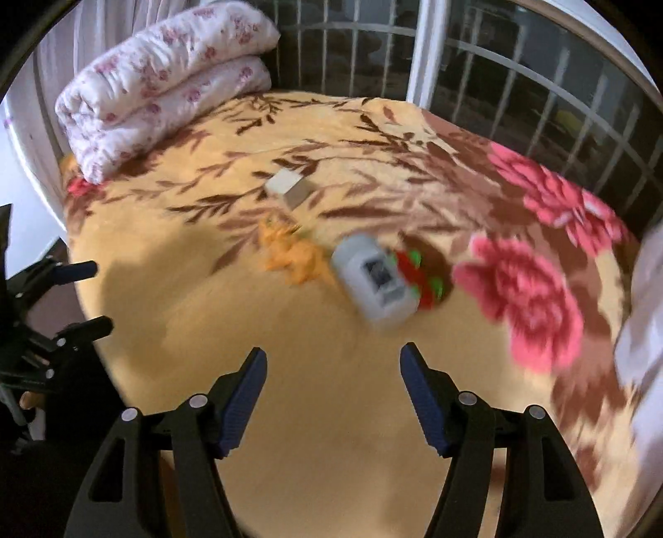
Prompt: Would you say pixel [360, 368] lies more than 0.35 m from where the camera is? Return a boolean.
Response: false

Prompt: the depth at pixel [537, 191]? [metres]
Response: 0.339 m

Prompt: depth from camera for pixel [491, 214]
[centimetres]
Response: 30.4 cm

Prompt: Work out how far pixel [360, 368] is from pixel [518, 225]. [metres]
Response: 0.315 m

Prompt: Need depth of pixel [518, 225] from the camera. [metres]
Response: 0.297 m

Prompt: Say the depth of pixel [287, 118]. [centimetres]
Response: 44.0 cm

